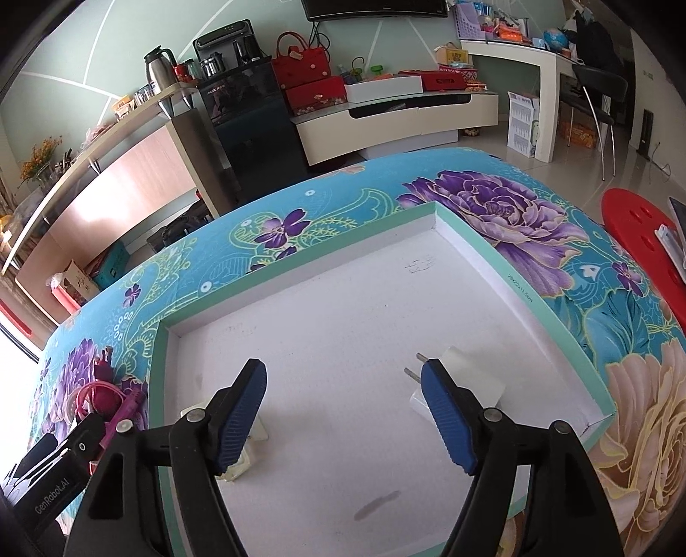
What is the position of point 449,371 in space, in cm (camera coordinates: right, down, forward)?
(5.9, 4.2, 13.1)

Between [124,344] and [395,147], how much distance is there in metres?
1.47

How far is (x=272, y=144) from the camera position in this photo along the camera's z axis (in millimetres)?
1009

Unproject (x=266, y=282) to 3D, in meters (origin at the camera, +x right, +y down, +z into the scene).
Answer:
(-0.067, -0.011, 0.225)

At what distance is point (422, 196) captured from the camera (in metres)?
0.27

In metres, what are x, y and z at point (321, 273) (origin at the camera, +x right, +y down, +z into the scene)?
(-0.018, -0.020, 0.236)

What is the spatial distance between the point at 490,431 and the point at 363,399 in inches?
4.07

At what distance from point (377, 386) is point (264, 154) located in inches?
46.11

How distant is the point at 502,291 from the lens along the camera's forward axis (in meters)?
0.18

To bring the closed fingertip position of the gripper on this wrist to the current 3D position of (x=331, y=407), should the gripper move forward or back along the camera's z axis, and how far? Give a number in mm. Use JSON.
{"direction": "forward", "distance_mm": 31}

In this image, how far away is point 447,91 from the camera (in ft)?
3.56

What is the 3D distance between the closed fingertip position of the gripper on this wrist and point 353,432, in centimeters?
5.2

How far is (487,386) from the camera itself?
0.12 meters

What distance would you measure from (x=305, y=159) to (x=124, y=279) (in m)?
1.03

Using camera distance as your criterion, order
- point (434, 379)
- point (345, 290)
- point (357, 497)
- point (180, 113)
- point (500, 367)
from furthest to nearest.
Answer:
1. point (180, 113)
2. point (345, 290)
3. point (500, 367)
4. point (357, 497)
5. point (434, 379)

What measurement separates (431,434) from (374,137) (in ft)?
4.42

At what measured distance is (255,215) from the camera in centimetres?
32.2

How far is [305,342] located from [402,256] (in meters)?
0.11

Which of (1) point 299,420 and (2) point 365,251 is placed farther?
(2) point 365,251

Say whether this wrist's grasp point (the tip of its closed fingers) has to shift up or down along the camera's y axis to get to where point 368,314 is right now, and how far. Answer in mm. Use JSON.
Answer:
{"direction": "up", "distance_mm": 21}

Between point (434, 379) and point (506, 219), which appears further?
point (506, 219)

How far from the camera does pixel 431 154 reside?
339 mm

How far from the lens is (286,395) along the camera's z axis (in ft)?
0.56

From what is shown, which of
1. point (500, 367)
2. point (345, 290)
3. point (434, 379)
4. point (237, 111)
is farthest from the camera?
point (237, 111)

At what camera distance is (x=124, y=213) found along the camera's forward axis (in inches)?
41.10

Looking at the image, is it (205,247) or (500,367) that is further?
(205,247)

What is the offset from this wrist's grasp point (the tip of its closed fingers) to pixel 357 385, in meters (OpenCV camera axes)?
(0.009, 0.023, 0.037)
